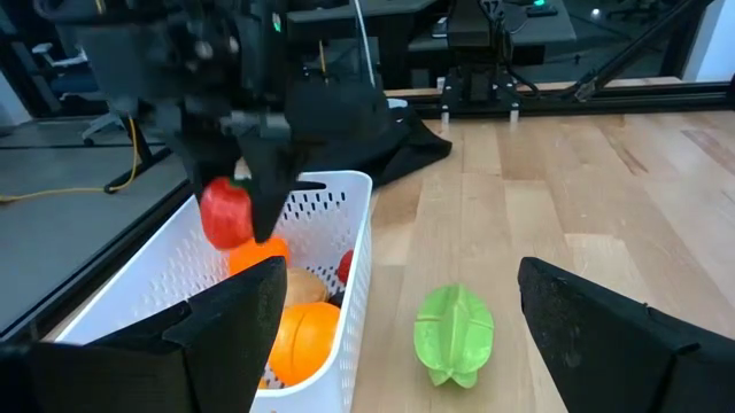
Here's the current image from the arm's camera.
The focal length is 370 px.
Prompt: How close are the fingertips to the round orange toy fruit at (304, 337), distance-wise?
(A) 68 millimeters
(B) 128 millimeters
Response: B

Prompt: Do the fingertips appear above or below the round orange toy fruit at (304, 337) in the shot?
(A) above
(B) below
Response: A

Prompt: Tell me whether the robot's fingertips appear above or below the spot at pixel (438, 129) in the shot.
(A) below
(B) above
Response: A

